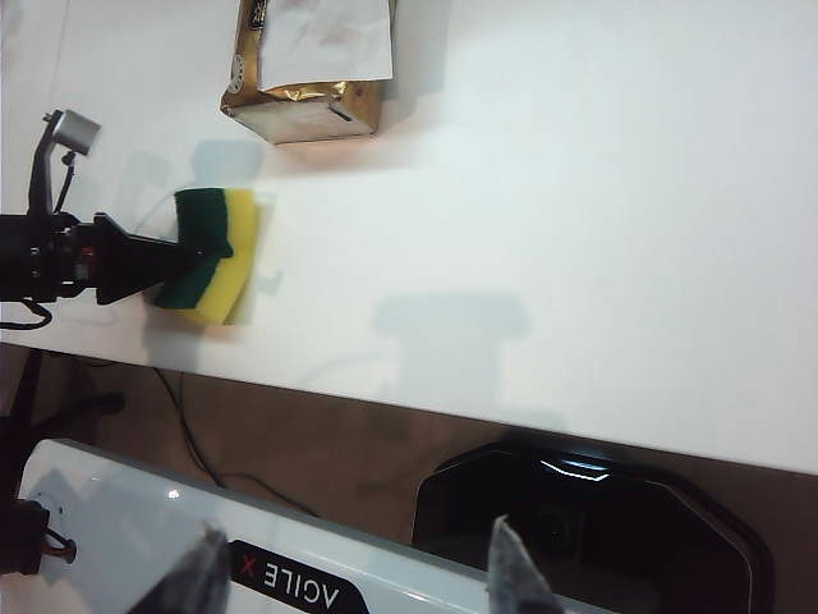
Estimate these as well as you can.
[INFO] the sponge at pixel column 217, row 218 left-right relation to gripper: Left.
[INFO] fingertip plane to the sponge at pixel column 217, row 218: 0.340m.
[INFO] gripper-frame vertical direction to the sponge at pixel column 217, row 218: Down.
